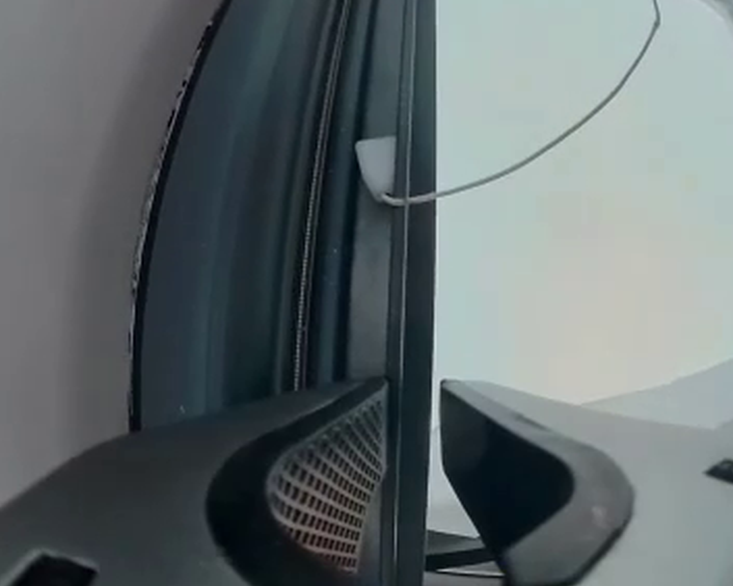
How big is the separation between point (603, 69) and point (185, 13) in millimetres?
404

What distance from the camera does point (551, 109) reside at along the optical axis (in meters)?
0.220

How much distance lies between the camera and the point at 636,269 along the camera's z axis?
218 millimetres

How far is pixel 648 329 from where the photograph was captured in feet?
0.716

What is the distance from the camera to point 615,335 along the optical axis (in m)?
0.219

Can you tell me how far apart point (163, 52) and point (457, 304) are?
271 mm

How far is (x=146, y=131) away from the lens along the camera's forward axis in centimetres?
16.7

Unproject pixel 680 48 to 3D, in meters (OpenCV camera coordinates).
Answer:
(0.442, -0.327, 0.220)

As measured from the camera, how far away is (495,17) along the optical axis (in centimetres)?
22.4

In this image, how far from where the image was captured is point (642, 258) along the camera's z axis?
21.9 cm

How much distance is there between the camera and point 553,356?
0.219m

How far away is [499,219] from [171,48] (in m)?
0.272

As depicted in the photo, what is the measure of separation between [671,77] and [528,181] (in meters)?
0.305

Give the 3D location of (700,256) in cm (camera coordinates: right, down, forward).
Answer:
(34.4, -1.8, 21.8)

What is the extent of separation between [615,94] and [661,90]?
3.78 inches

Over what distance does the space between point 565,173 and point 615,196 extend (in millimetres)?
58

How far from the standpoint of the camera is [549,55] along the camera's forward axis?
0.730ft

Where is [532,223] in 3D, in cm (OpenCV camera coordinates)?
(13.0, -5.1, 21.9)
